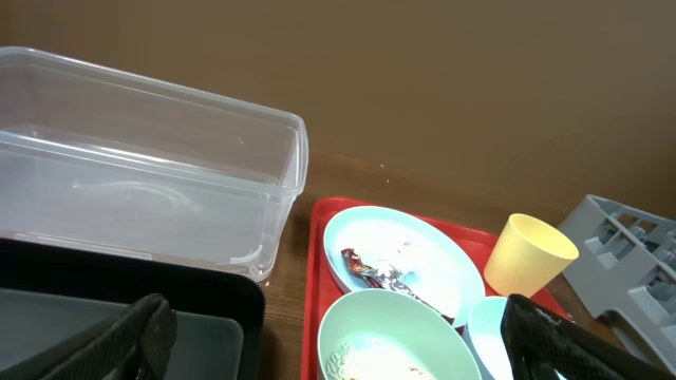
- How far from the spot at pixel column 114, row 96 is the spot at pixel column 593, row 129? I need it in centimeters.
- 74.0 cm
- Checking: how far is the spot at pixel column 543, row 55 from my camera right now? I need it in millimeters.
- 538 mm
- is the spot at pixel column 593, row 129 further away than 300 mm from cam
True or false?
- True
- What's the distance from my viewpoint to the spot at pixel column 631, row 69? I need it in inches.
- 21.7 in
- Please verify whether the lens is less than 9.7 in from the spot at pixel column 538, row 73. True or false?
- False
